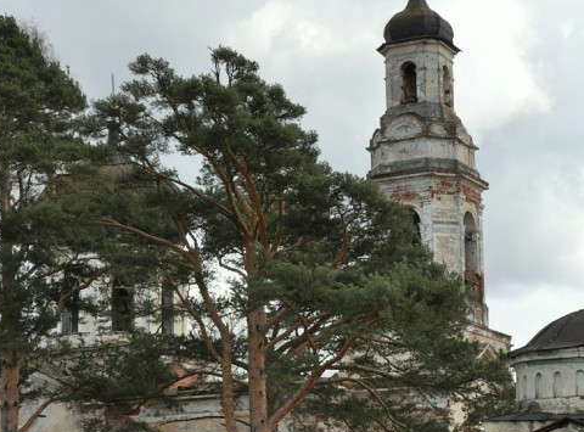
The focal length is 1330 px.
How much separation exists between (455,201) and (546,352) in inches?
618

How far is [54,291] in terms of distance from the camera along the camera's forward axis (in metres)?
25.2

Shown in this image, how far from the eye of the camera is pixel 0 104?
25268 mm

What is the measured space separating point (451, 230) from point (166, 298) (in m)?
7.97

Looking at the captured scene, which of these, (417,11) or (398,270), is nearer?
(398,270)

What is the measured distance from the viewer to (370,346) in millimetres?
25833

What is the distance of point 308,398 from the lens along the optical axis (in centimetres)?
2753

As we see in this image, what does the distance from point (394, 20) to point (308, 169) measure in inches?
510

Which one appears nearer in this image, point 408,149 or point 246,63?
point 246,63

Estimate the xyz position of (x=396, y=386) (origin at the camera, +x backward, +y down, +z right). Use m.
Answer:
(-26.23, 3.39, 2.07)

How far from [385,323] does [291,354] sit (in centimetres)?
243

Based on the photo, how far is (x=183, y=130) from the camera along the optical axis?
77.7 ft

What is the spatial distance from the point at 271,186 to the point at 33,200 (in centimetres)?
449

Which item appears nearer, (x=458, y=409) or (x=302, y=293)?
(x=302, y=293)

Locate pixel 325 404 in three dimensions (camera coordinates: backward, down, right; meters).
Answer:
(-26.76, 3.82, 0.68)

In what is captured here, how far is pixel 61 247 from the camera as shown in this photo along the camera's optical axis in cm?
2574

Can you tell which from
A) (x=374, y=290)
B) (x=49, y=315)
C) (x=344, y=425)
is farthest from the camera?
(x=344, y=425)

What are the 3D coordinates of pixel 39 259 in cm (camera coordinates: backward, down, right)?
(-2500, 82, -470)

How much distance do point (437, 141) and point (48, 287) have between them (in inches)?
532

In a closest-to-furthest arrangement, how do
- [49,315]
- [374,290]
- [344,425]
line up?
1. [374,290]
2. [49,315]
3. [344,425]

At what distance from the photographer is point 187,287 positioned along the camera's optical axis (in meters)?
26.6

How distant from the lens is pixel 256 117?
23.4m

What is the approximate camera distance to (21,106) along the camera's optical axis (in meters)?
25.4
